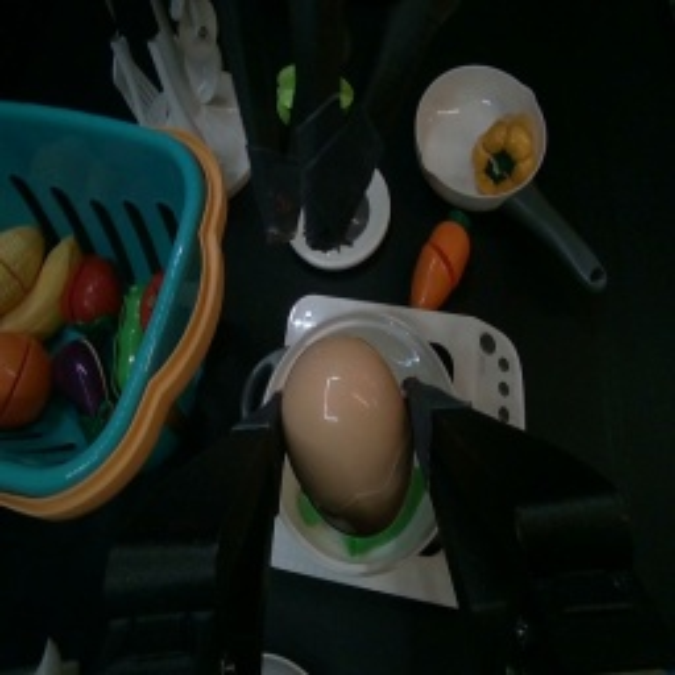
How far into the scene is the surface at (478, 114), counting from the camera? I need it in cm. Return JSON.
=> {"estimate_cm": 42.4}
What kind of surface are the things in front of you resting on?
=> They are resting on a dark, almost black surface.
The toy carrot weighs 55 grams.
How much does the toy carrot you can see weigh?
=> 55 grams
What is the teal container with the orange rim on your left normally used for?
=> Holding and carrying items
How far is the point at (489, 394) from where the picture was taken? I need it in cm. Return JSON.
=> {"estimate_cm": 30.5}
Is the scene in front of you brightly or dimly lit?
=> Dimly lit
